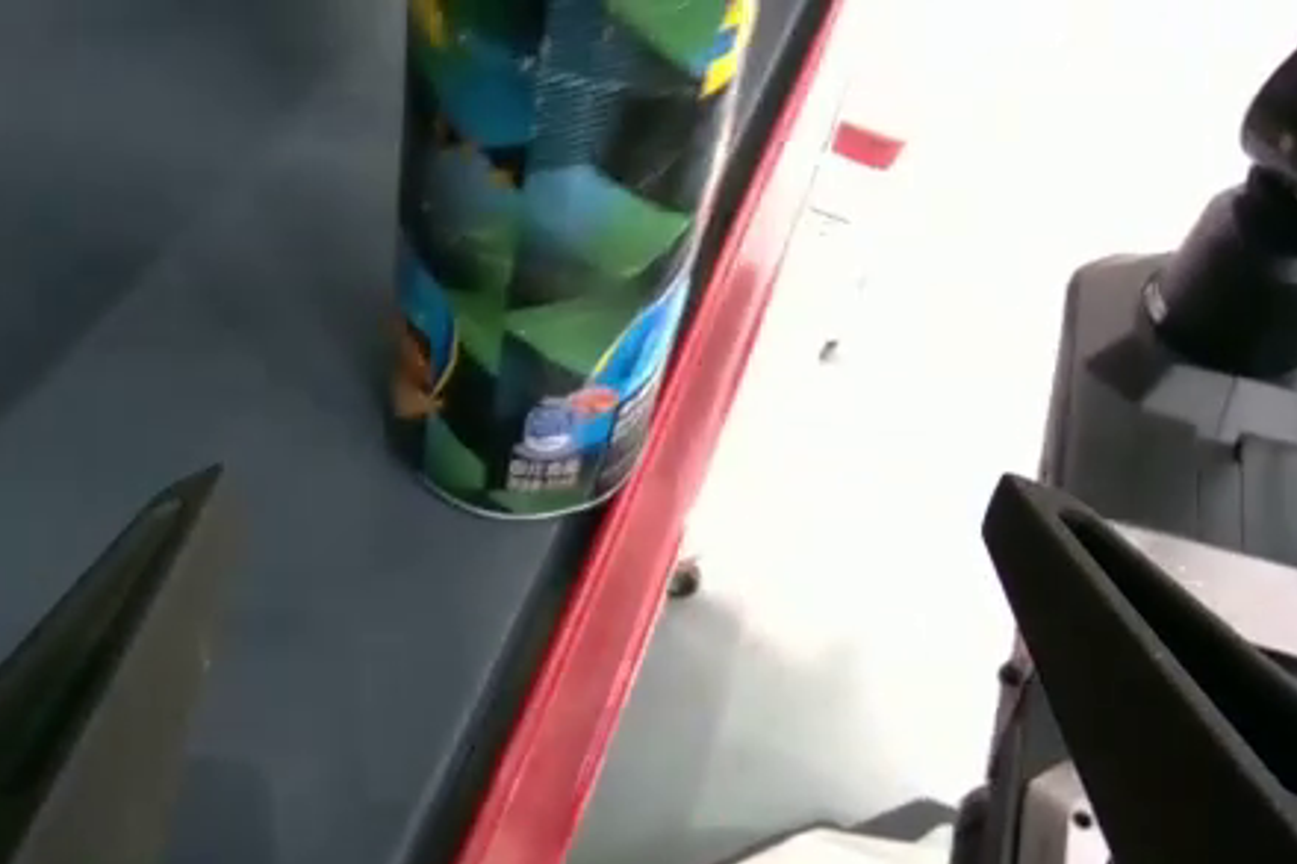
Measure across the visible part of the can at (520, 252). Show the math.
Real span: about 5.6 cm
Opposite edges: (399, 245), (690, 263)
Span in the image = sqrt((690 - 399)^2 + (263 - 245)^2) = 292 px
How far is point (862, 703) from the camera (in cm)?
123.8
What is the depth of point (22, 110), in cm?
29.0
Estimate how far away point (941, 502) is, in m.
1.43
